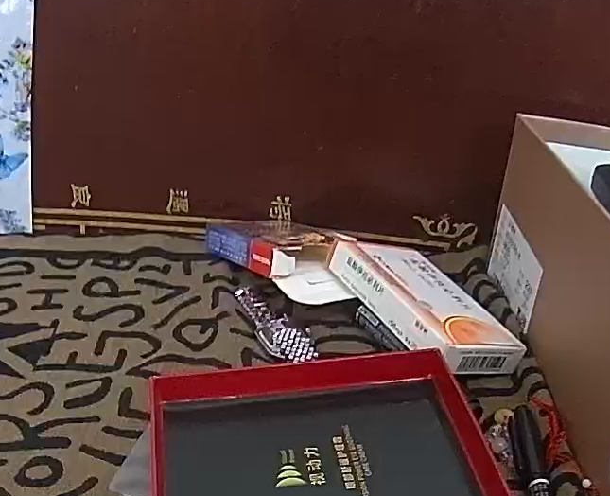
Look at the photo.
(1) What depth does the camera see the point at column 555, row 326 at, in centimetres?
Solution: 35.3
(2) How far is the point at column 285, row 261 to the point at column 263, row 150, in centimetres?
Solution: 11.3
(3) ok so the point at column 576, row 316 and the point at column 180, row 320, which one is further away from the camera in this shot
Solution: point at column 180, row 320
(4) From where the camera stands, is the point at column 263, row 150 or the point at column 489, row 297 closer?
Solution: point at column 489, row 297
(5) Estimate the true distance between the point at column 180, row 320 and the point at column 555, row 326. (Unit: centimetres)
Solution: 21.2
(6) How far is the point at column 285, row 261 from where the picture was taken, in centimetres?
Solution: 41.2
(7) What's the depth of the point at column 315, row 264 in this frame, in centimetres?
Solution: 43.0
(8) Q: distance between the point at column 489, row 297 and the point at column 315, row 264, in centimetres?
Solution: 11.0
